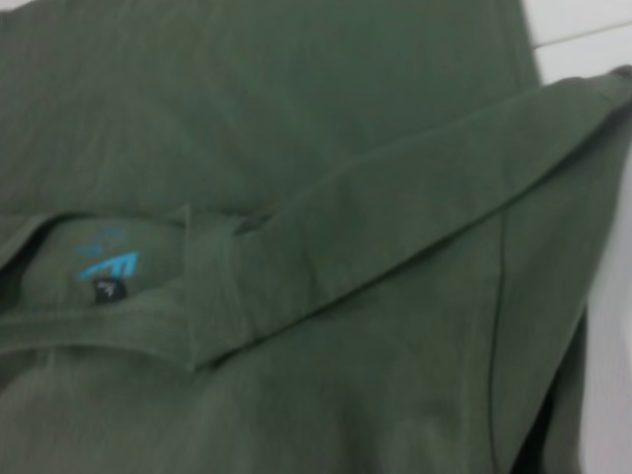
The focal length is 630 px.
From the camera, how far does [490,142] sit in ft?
0.894

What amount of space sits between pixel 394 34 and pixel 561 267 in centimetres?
15.8

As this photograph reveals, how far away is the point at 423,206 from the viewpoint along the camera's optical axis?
26.9cm

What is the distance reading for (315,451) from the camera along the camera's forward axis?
0.782ft

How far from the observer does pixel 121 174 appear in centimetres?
36.9

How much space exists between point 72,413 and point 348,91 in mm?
207

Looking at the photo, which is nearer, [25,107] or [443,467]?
[443,467]

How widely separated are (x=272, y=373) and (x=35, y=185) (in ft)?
0.743

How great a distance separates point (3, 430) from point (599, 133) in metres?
0.308

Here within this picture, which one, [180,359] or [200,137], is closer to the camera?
[180,359]

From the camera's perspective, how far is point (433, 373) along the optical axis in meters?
0.239

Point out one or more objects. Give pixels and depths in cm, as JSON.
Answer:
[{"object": "folded sleeve", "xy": [429, 186], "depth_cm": 27.1}, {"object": "label", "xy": [109, 268], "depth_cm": 33.3}]

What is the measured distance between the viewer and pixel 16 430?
0.310 meters

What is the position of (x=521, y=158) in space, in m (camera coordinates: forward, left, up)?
(0.264, -0.086, 0.033)

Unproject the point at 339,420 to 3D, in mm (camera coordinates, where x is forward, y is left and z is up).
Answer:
(242, -9, -71)

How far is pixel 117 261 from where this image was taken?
0.332 metres

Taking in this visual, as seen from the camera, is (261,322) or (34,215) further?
(34,215)

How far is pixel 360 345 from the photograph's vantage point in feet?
0.836
